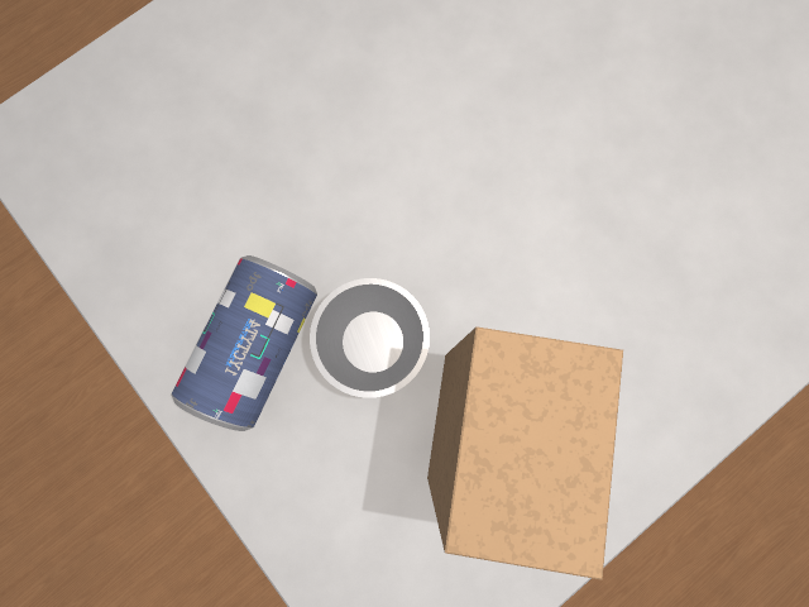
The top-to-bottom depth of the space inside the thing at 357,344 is 4.1 cm.
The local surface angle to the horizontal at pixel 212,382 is 1°.
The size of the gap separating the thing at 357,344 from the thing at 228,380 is 1.0 cm.
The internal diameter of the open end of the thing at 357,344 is 8.1 cm.
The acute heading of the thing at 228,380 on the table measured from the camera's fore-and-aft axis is 26°.
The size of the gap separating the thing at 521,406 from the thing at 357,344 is 1.6 cm.
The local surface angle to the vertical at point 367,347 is 90°.
